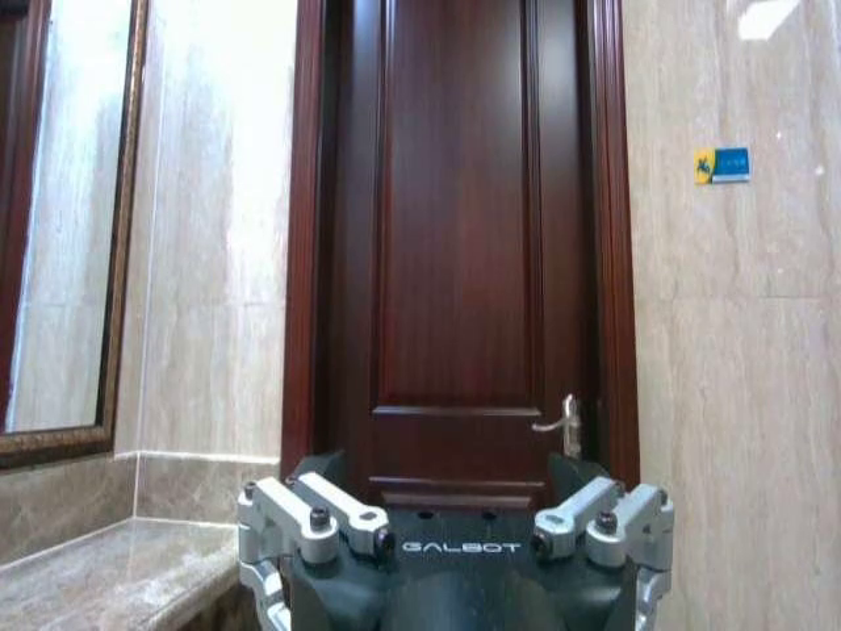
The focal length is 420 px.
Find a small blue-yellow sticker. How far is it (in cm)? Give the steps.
Location: (716, 164)
Opposite edges: (695, 166), (749, 164)
Size in the image = √((749 - 695)² + (166 - 164)²) = 54 px
Actual size ≈ 12.2 cm
Distance = focal length × actual size / size in the image = 420 × 12.2 / 54 = 94.9 cm
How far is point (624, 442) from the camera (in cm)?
93.4
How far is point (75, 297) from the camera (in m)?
1.116
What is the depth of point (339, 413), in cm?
111.3
